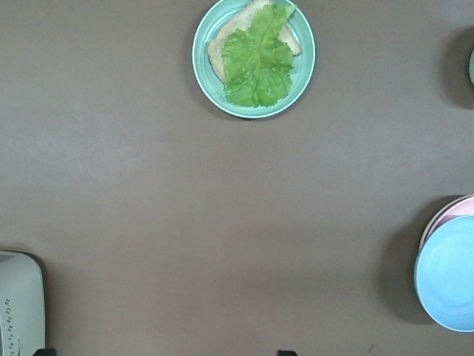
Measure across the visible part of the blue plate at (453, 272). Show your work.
True size: about 19.5 cm
Edge pixels: (453, 219), (453, 329)
Size in the image = 329 - 219 = 110 px
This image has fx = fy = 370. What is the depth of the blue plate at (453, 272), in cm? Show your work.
Distance from the camera = focal length * true size / size in the image = 370 * 19.5 / 110 = 65.6 cm
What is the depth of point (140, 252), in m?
0.66
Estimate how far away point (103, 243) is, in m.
0.66
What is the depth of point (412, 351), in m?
0.69
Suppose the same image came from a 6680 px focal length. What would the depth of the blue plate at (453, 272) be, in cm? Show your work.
Distance from the camera = focal length * true size / size in the image = 6680 * 19.5 / 110 = 1184.2 cm
